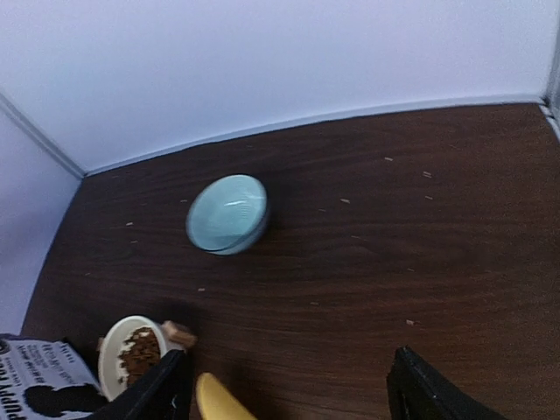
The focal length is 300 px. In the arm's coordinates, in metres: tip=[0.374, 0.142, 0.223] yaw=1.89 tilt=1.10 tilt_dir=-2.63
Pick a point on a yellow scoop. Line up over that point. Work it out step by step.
Yellow scoop: at (216, 402)
Where the gripper would land: (366, 384)
Error right in the image ≈ -0.139 m
Error up in the image ≈ -0.016 m
Image right, in the arm's axes = (cos(yaw), sin(yaw)) = (cos(1.89), sin(1.89)) = (-0.314, 0.949)
Image up, in the arm's axes = (-sin(yaw), cos(yaw)) = (-0.949, -0.314)
Move = error right × image right + error up × image up = -0.139 × (-0.314, 0.949) + (-0.016) × (-0.949, -0.314) = (0.059, -0.127) m
Goal = tip + move = (0.374, 0.142) + (0.059, -0.127) = (0.433, 0.015) m
Length of the move = √(0.059² + (-0.127)²) = 0.140 m
Lined up before the move (within 0.02 m)? 0.140 ≥ 0.02, so no
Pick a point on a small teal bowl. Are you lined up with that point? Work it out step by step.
Small teal bowl: at (228, 214)
Where the gripper would land: (366, 384)
Error right in the image ≈ -0.151 m
Error up in the image ≈ 0.225 m
Image right, in the arm's axes = (cos(yaw), sin(yaw)) = (cos(1.89), sin(1.89)) = (-0.314, 0.949)
Image up, in the arm's axes = (-sin(yaw), cos(yaw)) = (-0.949, -0.314)
Move = error right × image right + error up × image up = -0.151 × (-0.314, 0.949) + 0.225 × (-0.949, -0.314) = (-0.166, -0.214) m
Goal = tip + move = (0.374, 0.142) + (-0.166, -0.214) = (0.208, -0.072) m
Length of the move = √((-0.166)² + (-0.214)²) = 0.271 m
Lined up (within 0.02 m)? 0.271 ≥ 0.02, so no
